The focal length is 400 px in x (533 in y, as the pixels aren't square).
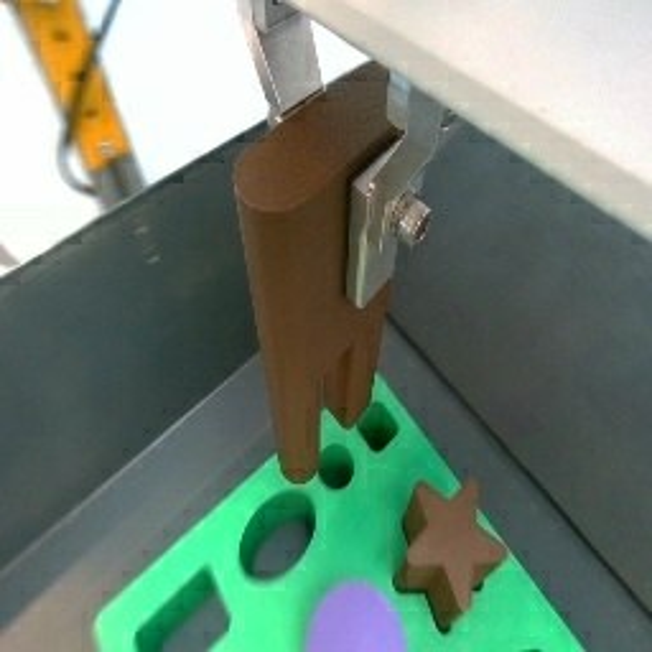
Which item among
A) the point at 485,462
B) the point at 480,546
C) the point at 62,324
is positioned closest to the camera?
the point at 480,546

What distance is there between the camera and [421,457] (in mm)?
285

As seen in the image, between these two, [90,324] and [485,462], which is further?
[485,462]

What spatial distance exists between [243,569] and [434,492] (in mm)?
130

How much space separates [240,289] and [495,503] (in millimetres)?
252

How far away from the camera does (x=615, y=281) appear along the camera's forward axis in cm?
28.8

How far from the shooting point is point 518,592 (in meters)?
0.244

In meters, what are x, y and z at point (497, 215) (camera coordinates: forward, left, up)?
(0.338, -0.154, 0.071)

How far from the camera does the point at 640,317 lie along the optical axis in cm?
27.9

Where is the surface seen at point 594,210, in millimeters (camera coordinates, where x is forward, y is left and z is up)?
(295, -208, 65)

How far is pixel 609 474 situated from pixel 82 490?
40.9cm

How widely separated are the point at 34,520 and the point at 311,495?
22.1cm

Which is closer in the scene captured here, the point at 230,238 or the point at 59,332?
the point at 59,332

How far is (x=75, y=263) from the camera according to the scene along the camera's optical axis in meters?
0.264

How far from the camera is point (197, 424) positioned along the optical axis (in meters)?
0.357

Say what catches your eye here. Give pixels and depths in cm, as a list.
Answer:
- green board (230, 574): 25.3 cm

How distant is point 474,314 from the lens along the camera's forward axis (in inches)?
13.77

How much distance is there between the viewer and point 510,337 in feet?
1.088
